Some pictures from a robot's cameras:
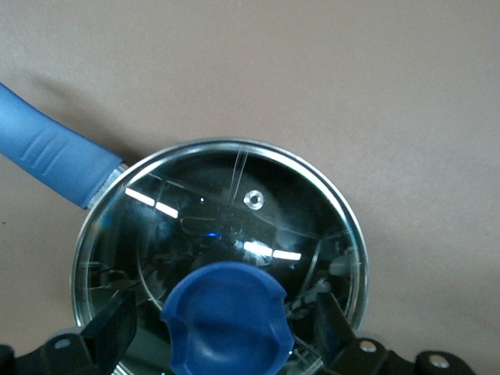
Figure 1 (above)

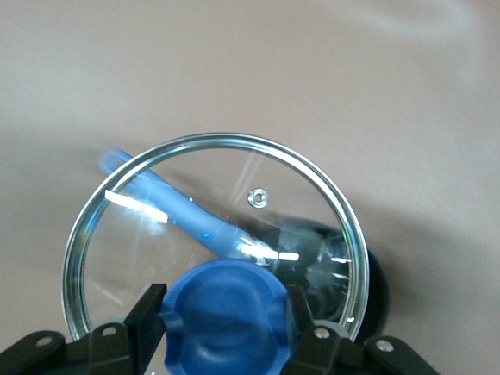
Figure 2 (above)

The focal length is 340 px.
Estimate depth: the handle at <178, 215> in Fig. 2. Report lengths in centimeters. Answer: about 32.6 centimetres
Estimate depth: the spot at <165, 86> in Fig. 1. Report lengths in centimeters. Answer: about 26.7 centimetres
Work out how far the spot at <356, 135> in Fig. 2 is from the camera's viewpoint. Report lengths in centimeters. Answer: about 42.8 centimetres
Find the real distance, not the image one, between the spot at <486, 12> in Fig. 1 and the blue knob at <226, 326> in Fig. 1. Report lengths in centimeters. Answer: about 32.7 centimetres
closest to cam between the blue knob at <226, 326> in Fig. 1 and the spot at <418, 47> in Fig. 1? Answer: the blue knob at <226, 326> in Fig. 1
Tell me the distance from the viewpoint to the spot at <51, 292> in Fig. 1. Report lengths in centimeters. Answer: about 27.0 centimetres
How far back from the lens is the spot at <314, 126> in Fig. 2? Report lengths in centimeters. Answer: about 42.5 centimetres
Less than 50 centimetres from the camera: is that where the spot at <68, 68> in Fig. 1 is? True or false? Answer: true
